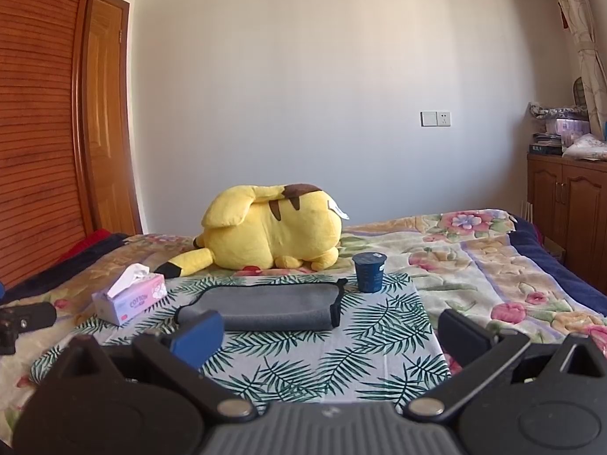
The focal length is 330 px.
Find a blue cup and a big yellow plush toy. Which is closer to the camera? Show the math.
Blue cup: at (368, 263), depth ≈ 61.0 cm
Big yellow plush toy: at (275, 226), depth ≈ 83.1 cm
Compare the depths: 61.0 < 83.1
Closer to the camera: blue cup
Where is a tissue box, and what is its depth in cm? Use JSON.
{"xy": [141, 295], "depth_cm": 57.0}
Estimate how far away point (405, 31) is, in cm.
153.7
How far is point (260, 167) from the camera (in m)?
1.818
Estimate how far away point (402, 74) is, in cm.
160.9
